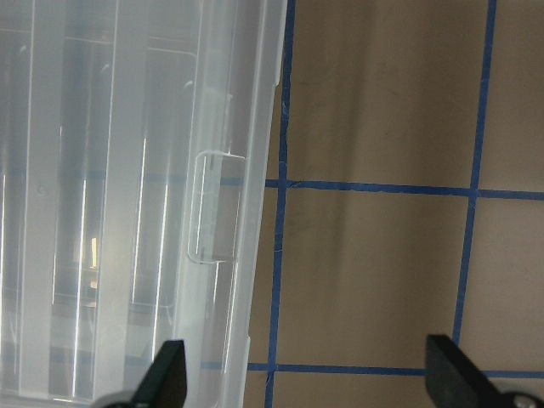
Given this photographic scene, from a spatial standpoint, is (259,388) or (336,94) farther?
(259,388)

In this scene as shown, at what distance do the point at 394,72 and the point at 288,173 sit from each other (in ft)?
0.572

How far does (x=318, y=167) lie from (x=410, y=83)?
148 mm

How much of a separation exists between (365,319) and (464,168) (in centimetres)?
22.6

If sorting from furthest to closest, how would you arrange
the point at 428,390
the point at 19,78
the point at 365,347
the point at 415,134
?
the point at 365,347, the point at 415,134, the point at 19,78, the point at 428,390

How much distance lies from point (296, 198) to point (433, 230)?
0.178 m

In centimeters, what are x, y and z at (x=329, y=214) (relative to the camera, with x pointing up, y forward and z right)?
(-1.6, 48.7, 6.5)

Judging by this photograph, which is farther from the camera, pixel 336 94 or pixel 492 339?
pixel 492 339

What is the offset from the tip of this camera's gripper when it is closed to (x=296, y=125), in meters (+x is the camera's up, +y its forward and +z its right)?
(0.151, 0.312, 0.012)

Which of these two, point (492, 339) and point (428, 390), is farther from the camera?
point (492, 339)

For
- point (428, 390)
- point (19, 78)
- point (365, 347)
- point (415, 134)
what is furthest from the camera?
point (365, 347)

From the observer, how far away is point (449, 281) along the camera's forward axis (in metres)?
0.502

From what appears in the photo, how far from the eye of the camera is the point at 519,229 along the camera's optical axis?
0.496 metres

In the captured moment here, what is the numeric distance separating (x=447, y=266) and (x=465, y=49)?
10.47 inches

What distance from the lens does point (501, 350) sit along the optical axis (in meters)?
0.515

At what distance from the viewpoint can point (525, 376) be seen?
0.521 meters

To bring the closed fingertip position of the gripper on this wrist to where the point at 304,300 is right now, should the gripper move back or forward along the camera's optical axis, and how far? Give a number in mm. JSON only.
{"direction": "forward", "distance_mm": 339}

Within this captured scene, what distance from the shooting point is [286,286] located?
1.628 ft

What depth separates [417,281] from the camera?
501 mm

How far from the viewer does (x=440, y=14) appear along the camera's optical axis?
461mm

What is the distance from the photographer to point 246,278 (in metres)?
0.330

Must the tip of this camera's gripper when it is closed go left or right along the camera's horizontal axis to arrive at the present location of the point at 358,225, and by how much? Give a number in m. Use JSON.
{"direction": "right", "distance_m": 0.090}

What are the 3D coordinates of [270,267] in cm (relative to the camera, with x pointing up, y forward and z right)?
(-8.3, 49.2, -0.8)

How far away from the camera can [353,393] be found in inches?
20.34

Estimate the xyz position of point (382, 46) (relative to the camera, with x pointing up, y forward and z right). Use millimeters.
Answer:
(183, 464, 124)

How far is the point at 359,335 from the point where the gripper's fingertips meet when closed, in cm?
37.7

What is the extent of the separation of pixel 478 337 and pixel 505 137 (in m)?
0.259
